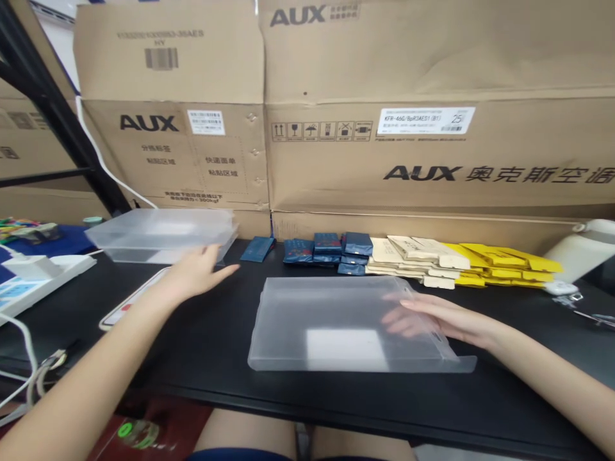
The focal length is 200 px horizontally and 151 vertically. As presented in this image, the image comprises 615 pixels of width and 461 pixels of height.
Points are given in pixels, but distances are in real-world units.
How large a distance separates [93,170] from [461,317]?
767mm

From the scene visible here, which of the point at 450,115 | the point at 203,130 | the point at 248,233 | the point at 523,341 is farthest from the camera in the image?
the point at 248,233

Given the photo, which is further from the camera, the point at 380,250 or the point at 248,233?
the point at 248,233

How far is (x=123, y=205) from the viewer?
508 millimetres

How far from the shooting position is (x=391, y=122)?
351 millimetres

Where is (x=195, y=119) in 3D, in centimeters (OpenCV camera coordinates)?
(-21.0, -27.3, 37.0)

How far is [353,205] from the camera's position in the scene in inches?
17.79

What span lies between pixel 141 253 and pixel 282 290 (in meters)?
0.37

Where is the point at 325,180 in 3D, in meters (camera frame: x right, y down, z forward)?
(0.036, -0.138, 0.424)

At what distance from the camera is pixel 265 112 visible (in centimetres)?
36.1

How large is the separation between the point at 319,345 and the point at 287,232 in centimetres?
33.3

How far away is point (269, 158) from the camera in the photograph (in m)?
0.41

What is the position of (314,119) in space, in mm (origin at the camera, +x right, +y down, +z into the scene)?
(11, -261, 361)

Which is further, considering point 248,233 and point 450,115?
point 248,233

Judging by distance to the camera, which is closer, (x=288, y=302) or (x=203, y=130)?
(x=288, y=302)

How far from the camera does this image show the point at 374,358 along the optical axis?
0.27 m

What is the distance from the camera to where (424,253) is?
1.299 feet

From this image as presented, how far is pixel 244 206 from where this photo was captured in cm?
48.4

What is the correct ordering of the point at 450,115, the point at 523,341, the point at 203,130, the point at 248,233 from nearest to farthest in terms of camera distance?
1. the point at 523,341
2. the point at 450,115
3. the point at 203,130
4. the point at 248,233

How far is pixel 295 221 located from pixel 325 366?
0.36 meters

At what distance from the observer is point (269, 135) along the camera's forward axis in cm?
38.5

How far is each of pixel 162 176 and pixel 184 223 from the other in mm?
151

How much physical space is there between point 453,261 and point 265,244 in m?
0.40
